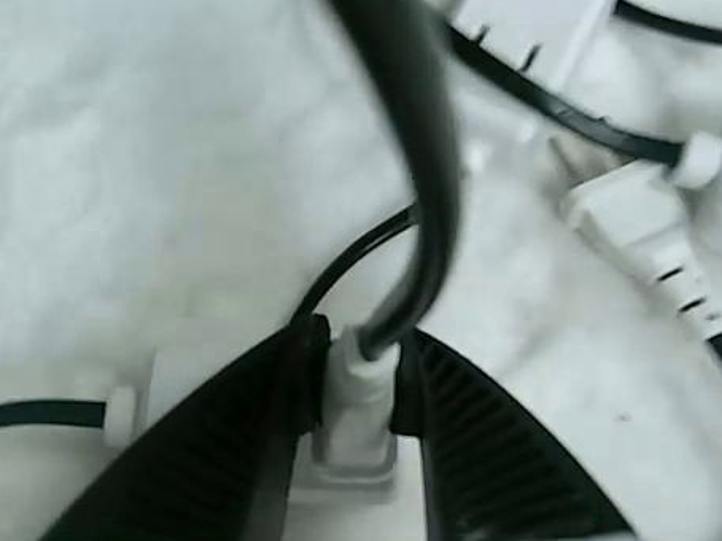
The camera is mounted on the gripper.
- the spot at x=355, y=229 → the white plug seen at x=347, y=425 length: 5.3 cm
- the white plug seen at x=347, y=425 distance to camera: 12.9 cm
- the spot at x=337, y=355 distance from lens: 12.6 cm
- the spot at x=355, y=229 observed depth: 16.7 cm
